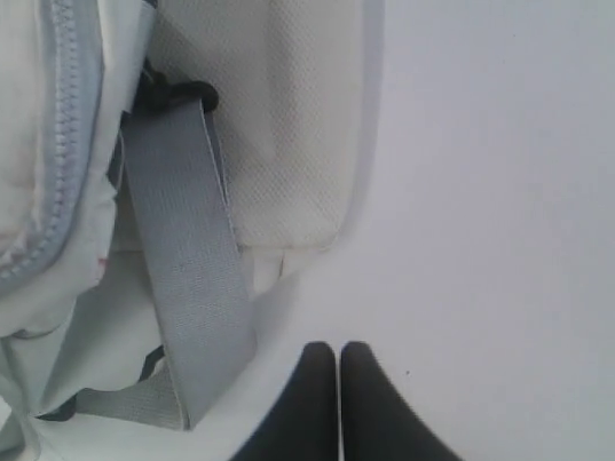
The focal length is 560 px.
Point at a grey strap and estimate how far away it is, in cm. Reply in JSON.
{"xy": [174, 176], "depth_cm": 23.6}
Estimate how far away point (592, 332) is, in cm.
27.3
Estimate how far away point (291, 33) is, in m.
0.247
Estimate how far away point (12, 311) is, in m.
0.170
